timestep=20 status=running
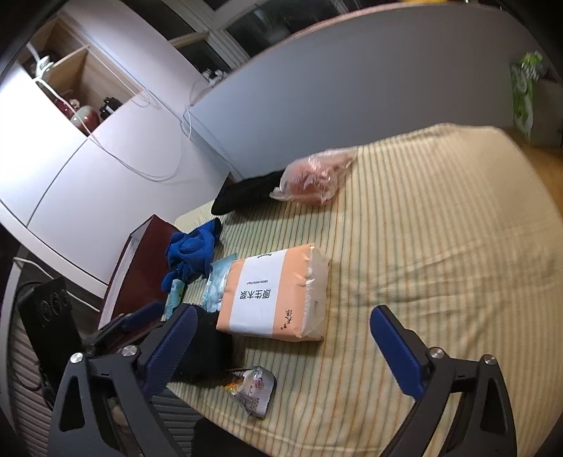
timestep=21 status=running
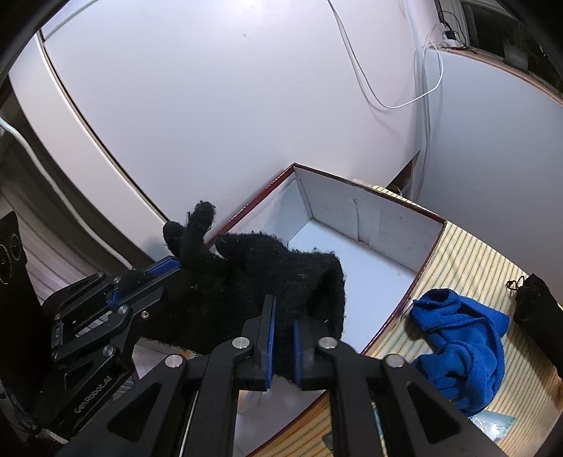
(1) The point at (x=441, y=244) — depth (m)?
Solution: 0.227 meters.
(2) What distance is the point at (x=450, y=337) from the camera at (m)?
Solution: 0.143 meters.
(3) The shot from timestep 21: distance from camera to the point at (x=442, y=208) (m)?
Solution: 0.581 meters.
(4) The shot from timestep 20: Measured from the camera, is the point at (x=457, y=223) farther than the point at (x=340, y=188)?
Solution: No.
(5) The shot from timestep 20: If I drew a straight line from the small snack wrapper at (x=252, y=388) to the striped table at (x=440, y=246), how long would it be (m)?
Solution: 0.223 meters.
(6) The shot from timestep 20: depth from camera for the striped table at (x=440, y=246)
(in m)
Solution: 0.162 meters.
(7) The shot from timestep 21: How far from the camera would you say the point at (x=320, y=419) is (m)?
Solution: 0.165 meters.
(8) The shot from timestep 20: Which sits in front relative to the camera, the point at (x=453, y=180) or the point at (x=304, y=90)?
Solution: The point at (x=453, y=180).
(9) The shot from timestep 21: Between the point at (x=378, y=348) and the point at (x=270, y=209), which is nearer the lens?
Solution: The point at (x=378, y=348).
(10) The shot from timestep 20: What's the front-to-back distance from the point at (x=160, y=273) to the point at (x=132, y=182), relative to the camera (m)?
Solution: 0.123 meters.
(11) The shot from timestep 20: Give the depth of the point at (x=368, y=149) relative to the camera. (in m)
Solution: 0.279 meters.
